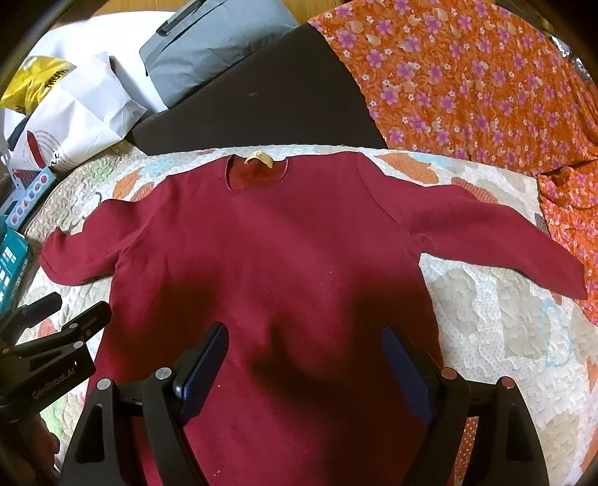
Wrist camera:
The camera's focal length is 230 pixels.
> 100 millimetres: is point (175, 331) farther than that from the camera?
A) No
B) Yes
B) Yes
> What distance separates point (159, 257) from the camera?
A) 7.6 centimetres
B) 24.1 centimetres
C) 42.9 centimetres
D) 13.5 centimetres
B) 24.1 centimetres
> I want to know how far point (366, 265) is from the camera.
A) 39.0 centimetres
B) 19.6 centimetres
B) 19.6 centimetres
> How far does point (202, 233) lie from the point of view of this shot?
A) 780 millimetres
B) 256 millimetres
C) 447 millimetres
B) 256 millimetres
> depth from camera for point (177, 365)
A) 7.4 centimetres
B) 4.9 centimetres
A) 7.4 centimetres
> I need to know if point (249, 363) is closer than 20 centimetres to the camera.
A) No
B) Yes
B) Yes
